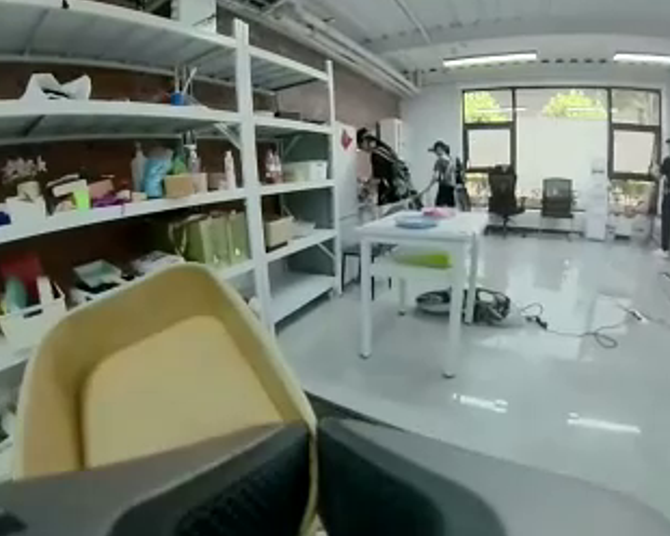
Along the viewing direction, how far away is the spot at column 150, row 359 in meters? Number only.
0.16
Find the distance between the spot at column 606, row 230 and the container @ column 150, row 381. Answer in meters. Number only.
6.52
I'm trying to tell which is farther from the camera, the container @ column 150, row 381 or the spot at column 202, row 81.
spot at column 202, row 81
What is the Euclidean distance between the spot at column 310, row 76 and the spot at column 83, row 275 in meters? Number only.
2.07
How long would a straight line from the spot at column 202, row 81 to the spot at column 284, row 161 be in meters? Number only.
1.03
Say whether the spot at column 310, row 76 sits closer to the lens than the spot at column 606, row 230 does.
Yes.
